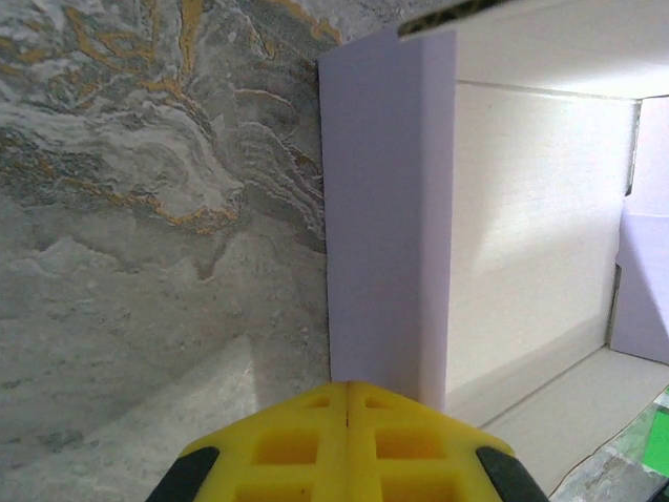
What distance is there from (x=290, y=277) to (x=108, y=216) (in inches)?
1.77

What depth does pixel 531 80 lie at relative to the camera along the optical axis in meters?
0.139

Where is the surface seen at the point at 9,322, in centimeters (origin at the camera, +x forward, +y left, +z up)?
(7.5, 5.9, -1.3)

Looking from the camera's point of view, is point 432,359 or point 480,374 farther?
point 480,374

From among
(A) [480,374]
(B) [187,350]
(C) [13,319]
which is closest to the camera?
(C) [13,319]

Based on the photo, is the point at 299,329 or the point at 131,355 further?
the point at 299,329

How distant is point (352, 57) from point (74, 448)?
0.102 metres

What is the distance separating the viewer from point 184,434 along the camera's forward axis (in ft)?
0.324

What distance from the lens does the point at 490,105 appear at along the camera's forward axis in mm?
139

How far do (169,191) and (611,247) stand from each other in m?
0.227

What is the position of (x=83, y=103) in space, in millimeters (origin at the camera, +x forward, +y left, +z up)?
(76, 46, 27)

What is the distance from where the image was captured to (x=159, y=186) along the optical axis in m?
0.086

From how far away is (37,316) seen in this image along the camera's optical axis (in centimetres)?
7.7

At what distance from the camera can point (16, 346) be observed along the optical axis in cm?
7.6

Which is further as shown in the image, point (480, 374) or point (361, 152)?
point (480, 374)

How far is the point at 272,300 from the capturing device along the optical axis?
10.7cm

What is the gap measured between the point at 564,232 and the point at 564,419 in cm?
8.3

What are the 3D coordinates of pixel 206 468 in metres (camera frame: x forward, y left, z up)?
(0.058, 0.018, -0.031)

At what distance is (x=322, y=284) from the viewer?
0.377 feet

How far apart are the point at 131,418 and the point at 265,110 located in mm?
76

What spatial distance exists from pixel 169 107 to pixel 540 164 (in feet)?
0.459

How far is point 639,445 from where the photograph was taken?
329mm

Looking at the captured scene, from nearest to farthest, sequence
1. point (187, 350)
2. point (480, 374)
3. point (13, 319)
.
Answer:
1. point (13, 319)
2. point (187, 350)
3. point (480, 374)
